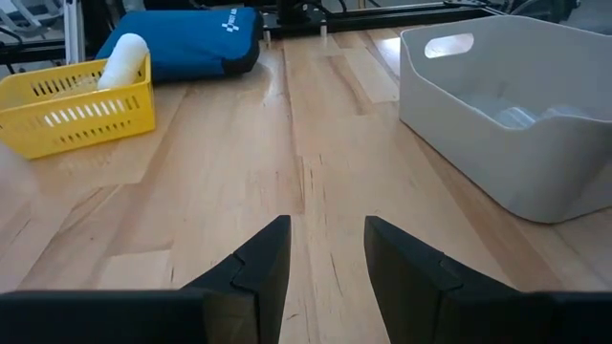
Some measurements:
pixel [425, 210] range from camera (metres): 0.222
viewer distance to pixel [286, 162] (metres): 0.277
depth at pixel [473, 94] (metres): 0.352
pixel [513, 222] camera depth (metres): 0.209
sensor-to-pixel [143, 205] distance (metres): 0.246
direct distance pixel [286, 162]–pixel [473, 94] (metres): 0.237
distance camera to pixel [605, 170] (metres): 0.182
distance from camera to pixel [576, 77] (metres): 0.265
